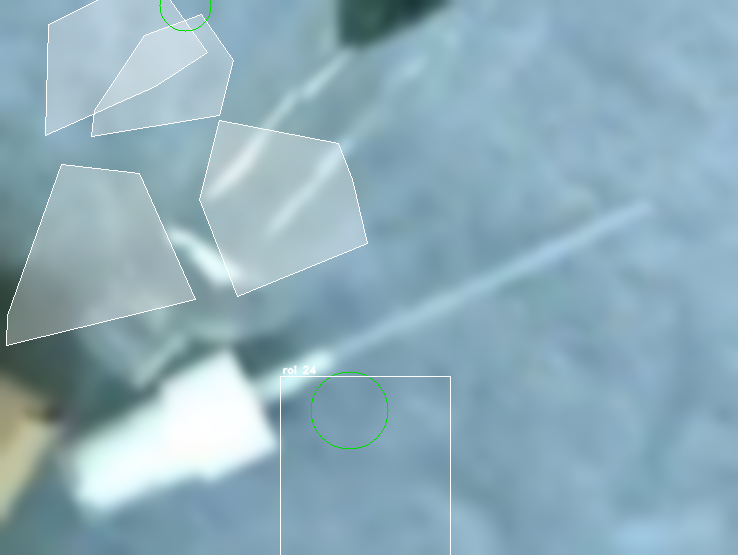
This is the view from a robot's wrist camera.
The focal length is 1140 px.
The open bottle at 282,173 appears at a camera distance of 243 mm.
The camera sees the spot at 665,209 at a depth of 259 mm.
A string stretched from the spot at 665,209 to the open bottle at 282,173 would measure 84 mm.
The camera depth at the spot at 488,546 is 246 mm.
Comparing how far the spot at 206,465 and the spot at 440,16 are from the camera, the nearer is the spot at 206,465.
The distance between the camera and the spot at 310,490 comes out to 239 mm.
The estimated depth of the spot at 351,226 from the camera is 245 mm.
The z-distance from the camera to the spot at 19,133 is 232 mm.
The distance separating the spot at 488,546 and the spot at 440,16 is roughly 114 mm.
